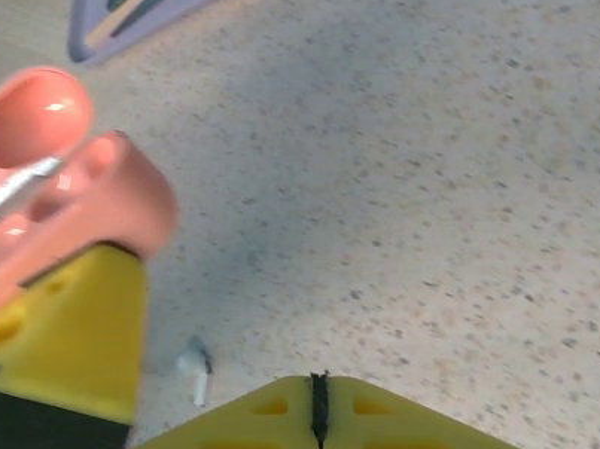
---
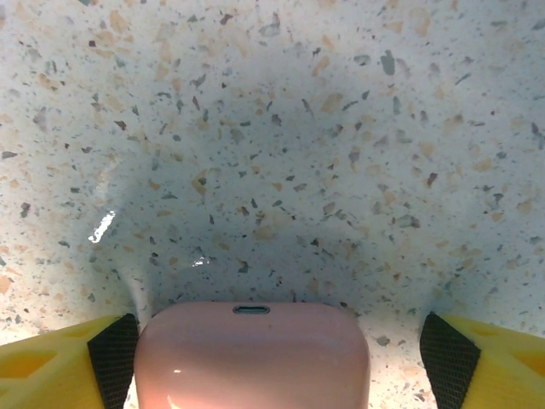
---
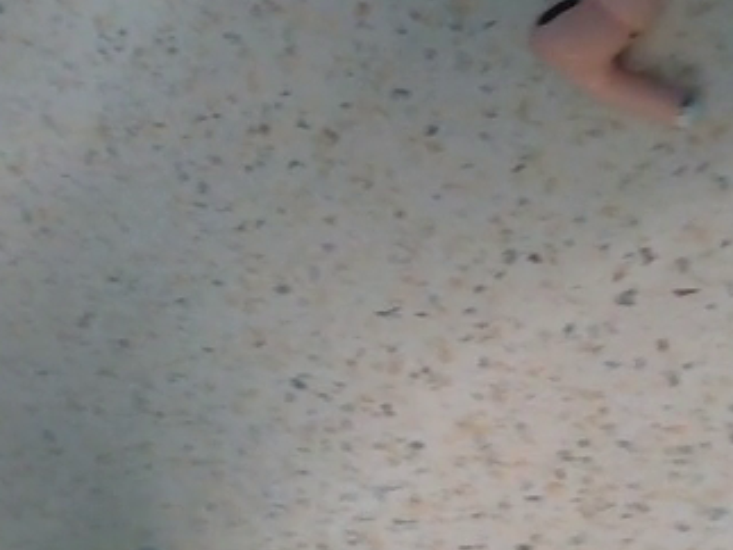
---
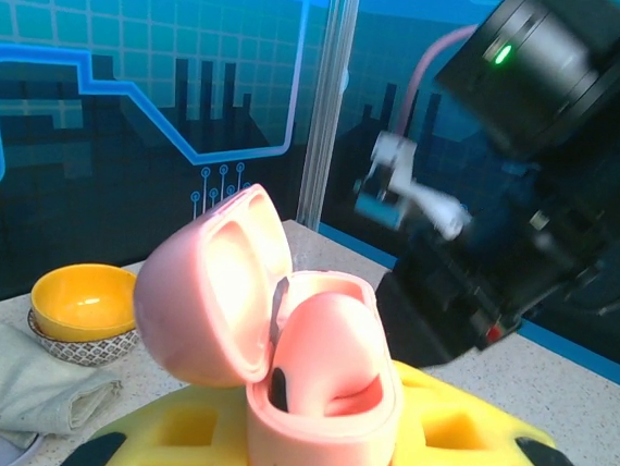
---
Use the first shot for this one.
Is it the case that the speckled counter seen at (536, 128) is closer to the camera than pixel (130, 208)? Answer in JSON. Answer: {"value": false}
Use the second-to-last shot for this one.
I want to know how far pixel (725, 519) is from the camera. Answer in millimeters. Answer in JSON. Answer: {"value_mm": 176}
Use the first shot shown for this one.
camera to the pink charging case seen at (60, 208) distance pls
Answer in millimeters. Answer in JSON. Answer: {"value_mm": 132}
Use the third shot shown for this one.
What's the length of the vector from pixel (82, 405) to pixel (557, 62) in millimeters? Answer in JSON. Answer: {"value_mm": 214}
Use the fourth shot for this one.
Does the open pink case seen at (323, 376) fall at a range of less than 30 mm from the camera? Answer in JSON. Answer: {"value": false}
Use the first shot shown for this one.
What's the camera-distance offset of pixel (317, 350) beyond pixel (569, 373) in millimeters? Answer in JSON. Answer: {"value_mm": 77}
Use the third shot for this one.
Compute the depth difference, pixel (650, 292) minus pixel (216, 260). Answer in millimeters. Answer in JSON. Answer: {"value_mm": -72}
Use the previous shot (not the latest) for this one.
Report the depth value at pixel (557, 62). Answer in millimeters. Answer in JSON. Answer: {"value_mm": 162}
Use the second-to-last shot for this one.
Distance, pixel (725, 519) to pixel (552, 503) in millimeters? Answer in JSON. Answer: {"value_mm": 39}
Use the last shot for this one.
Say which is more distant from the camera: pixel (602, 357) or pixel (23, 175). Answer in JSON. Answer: {"value": "pixel (602, 357)"}
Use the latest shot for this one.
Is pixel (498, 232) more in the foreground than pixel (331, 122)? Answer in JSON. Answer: {"value": true}
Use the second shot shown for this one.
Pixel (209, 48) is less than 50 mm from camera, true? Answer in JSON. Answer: {"value": false}
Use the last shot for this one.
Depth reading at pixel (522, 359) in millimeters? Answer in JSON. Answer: {"value_mm": 565}
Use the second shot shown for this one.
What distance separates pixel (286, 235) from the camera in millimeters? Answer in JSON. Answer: {"value_mm": 86}
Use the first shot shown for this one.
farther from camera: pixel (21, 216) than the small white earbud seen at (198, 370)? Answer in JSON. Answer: {"value": false}
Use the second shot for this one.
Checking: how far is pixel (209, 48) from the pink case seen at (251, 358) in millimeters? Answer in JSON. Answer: {"value_mm": 70}
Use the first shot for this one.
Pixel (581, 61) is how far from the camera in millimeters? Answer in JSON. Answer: {"value_mm": 218}
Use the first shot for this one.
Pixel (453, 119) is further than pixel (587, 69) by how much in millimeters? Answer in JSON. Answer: {"value_mm": 36}
